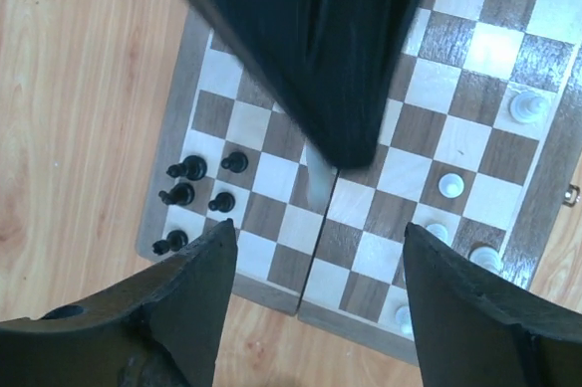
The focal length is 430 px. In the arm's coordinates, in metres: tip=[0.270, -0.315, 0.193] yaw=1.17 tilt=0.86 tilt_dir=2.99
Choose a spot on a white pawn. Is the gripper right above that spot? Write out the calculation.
White pawn: pixel (528, 106)
Going straight down, the gripper lands at: (386, 189)
Gap right in the picture ≈ 0.088 m
Gap up in the picture ≈ 0.056 m
Picture right, in the arm's axes = (cos(yaw), sin(yaw)) = (cos(1.17), sin(1.17)) = (0.390, 0.921)
Picture up, in the arm's axes = (-sin(yaw), cos(yaw)) = (-0.921, 0.390)
Move = gap right × picture right + gap up × picture up = 0.088 × (0.390, 0.921) + 0.056 × (-0.921, 0.390) = (-0.017, 0.103) m
Target = tip + move = (0.270, -0.315) + (-0.017, 0.103) = (0.253, -0.212) m
Length of the move = √((-0.017)² + 0.103²) = 0.104 m
Lined up (within 0.02 m)? 0.104 ≥ 0.02, so no
